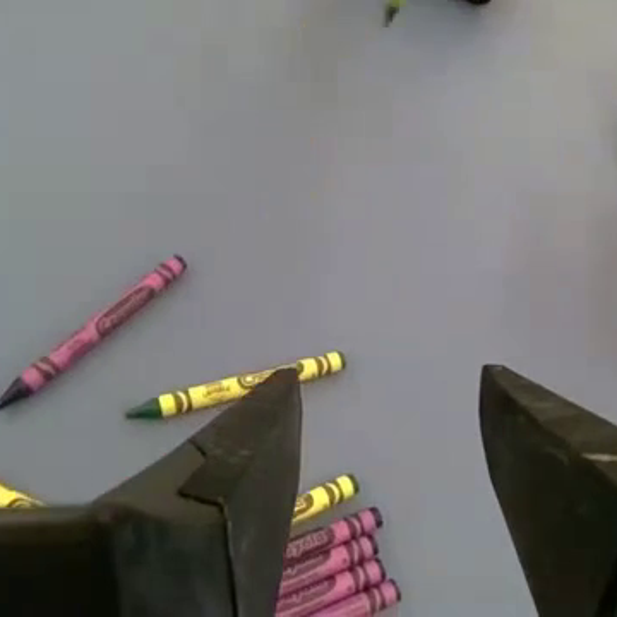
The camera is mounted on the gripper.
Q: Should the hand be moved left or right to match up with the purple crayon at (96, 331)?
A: left
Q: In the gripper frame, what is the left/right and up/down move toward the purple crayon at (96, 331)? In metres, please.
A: You'd move 0.105 metres left and 0.031 metres down.
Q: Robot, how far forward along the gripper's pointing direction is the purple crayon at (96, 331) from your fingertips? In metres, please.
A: Looks like 0.106 metres.
